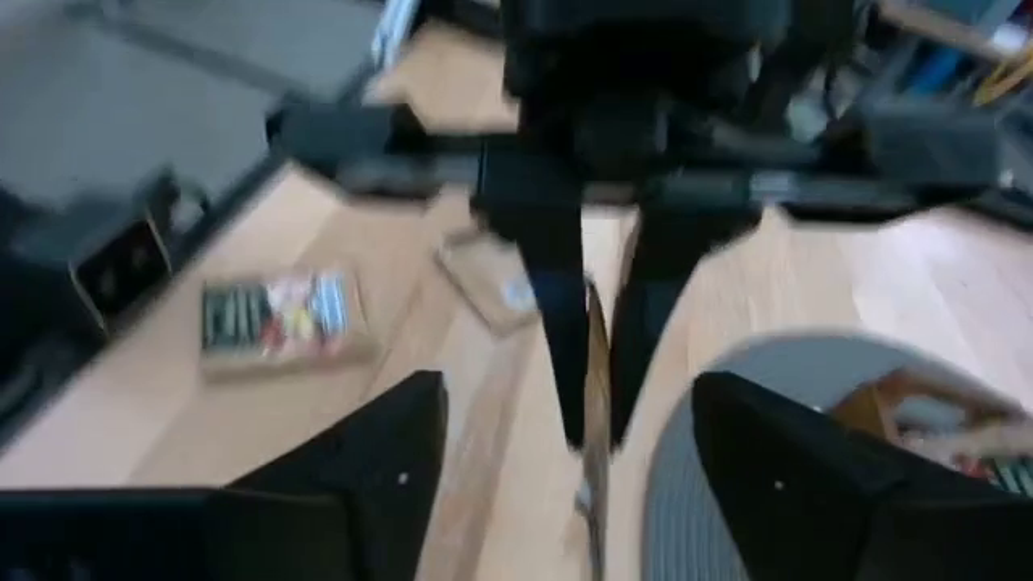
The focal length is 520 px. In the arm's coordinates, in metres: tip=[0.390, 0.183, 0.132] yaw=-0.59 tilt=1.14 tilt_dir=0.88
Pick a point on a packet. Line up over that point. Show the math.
Packet: pixel (596, 388)
Spot straight below the gripper: (470, 576)
Error right in the picture ≈ 0.017 m
Error up in the picture ≈ 0.019 m
Picture right, in the arm's axes = (cos(yaw), sin(yaw)) = (cos(-0.59), sin(-0.59)) = (0.831, -0.556)
Picture up, in the arm's axes = (-sin(yaw), cos(yaw)) = (0.556, 0.831)
Move = error right · picture right + error up · picture up = 0.017 · (0.831, -0.556) + 0.019 · (0.556, 0.831) = (0.025, 0.006) m
New position = tip + move = (0.390, 0.183) + (0.025, 0.006) = (0.415, 0.189) m
Length of the move = √(0.025² + 0.006²) = 0.026 m
Lined up before moving (within 0.02 m)? 0.026 ≥ 0.02, so no
